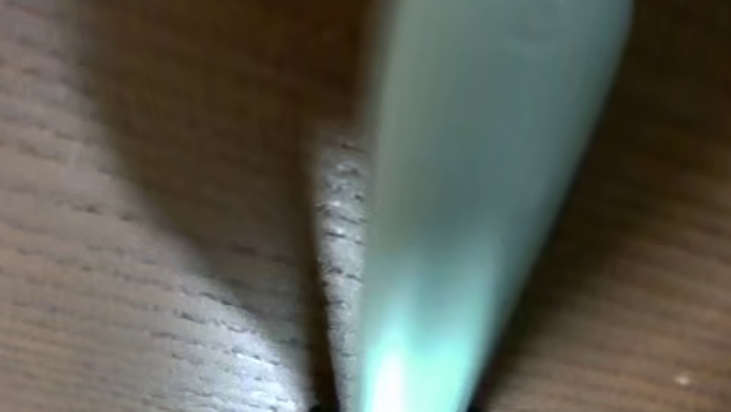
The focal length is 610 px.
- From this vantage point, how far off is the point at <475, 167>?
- Roughly 6.9 cm
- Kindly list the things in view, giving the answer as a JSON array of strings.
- ["pale green elongated object", "brown wood-grain surface"]
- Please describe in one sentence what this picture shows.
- The picture is a blurry close-up of a smooth, pale green object above a brown wood-grain surface, with dark shadows and a bright reflection of light.
